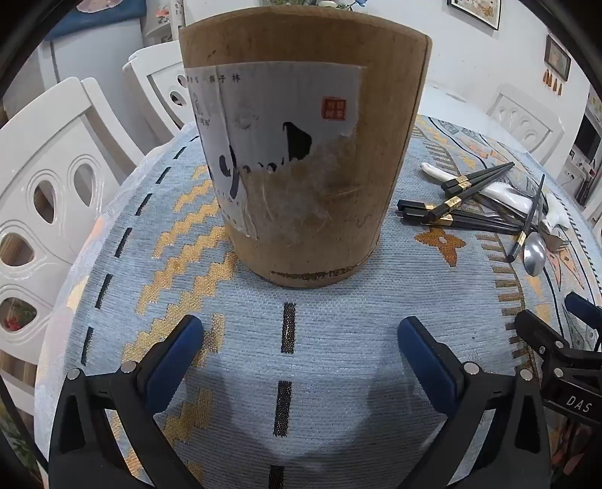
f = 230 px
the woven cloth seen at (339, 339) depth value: 106 millimetres
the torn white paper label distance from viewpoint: 55 millimetres
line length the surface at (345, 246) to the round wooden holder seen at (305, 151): 50 millimetres
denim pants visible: False
